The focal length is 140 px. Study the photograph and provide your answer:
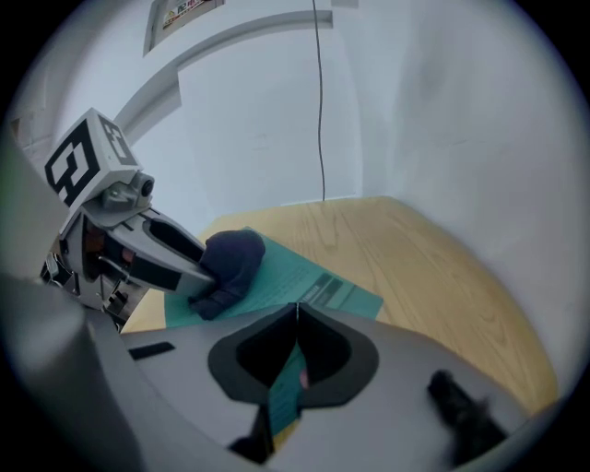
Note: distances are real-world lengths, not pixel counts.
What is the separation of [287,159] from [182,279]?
52.4 cm

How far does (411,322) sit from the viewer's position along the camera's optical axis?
0.107 meters

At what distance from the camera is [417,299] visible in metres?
0.126

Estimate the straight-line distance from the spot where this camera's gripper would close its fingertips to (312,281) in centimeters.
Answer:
3.7

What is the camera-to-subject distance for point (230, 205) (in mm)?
596

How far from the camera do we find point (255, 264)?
13.6 cm

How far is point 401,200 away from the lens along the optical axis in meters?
0.376

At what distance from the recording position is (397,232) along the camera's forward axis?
24.2 cm

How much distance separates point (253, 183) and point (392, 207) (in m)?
0.510

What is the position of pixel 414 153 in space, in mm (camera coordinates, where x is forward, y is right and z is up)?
(275, 314, 219)

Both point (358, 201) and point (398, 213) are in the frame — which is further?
point (358, 201)

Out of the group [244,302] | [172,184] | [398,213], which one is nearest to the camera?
[244,302]

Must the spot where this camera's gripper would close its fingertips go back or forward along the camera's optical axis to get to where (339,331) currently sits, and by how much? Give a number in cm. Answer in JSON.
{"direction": "back", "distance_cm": 4.3}

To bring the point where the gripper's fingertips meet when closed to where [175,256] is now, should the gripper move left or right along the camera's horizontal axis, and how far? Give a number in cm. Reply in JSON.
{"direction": "left", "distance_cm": 9.4}

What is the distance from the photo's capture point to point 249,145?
467mm

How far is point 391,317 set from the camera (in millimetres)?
118

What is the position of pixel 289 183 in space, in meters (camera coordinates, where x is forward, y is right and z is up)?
(0.547, -0.033, 0.208)

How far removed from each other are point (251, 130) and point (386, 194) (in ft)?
1.847

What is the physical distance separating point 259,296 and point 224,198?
585 mm

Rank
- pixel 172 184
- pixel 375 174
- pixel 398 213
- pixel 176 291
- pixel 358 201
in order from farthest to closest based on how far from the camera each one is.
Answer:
pixel 172 184
pixel 375 174
pixel 358 201
pixel 398 213
pixel 176 291

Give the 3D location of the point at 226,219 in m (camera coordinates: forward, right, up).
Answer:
(0.424, -0.231, 0.049)

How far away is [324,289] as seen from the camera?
12.6 centimetres

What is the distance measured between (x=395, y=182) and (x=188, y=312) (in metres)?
0.582

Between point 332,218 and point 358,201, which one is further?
point 358,201

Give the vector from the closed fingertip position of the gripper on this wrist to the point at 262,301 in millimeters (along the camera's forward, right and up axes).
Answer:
(16, -26, -10)

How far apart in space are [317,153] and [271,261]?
0.476 metres

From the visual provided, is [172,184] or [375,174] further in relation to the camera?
[172,184]
